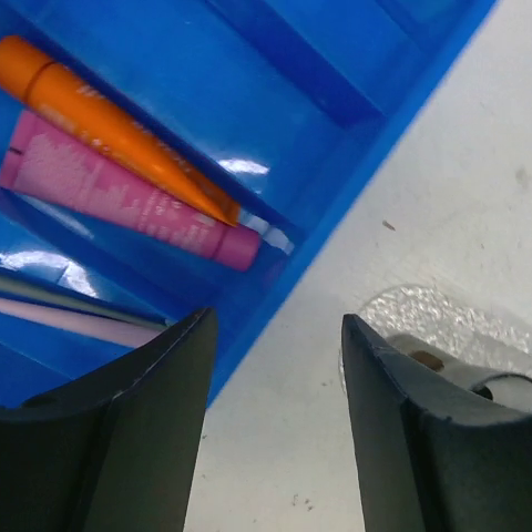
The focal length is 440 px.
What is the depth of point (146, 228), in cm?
25.5
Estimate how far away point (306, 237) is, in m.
0.23
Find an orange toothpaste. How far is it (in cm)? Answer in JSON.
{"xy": [26, 72], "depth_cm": 21.9}
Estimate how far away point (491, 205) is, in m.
0.35
